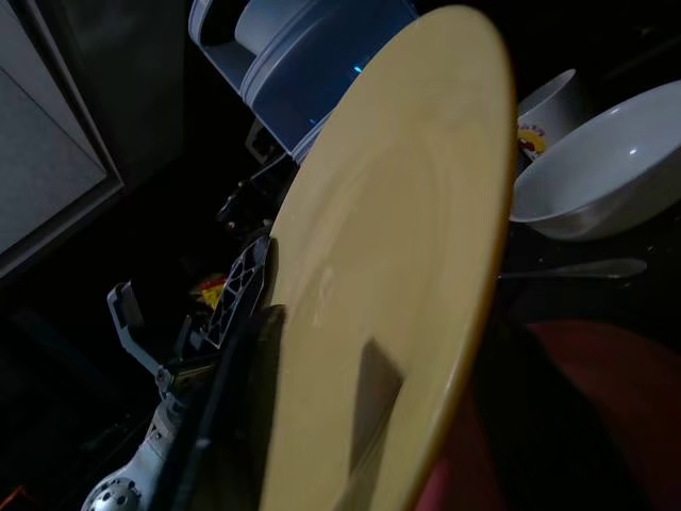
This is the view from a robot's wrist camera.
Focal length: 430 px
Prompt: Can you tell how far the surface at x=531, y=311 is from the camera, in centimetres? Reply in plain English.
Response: Estimated at 31.8 centimeters.

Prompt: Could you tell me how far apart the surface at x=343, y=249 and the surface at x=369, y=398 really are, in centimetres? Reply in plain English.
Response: It comes to 8.1 centimeters.

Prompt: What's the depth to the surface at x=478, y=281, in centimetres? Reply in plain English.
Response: Maybe 6.5 centimeters.

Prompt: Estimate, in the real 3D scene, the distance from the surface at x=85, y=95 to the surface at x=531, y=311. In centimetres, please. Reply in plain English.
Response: Somewhere around 95.9 centimeters.

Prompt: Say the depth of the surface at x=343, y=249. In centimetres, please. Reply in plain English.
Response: Roughly 17.4 centimeters from the viewpoint.

